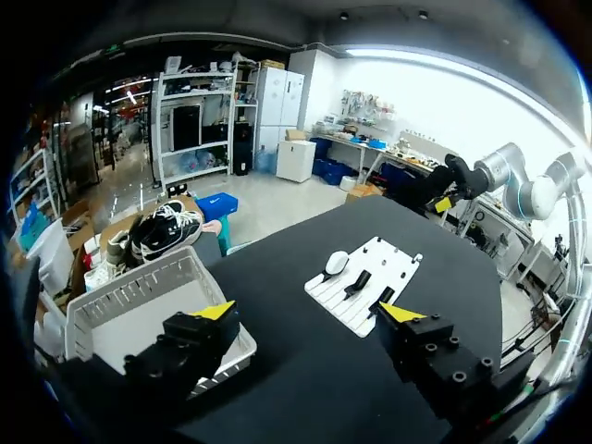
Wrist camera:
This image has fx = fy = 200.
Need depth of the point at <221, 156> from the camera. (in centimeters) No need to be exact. 286 centimeters.
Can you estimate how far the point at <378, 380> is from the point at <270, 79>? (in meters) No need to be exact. 3.59 meters.
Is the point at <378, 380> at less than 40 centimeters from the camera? Yep.
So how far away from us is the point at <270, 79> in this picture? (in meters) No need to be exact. 2.41 meters.
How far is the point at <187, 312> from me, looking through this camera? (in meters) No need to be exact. 0.29 meters.
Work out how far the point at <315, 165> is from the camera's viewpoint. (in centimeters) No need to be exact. 327 centimeters.
